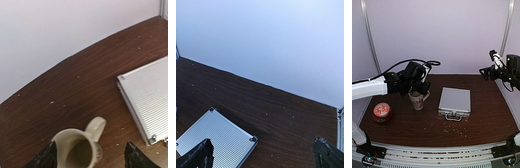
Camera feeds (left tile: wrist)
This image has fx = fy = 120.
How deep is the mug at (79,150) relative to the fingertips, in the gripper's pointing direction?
5.3 in
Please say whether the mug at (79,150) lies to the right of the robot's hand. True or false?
false
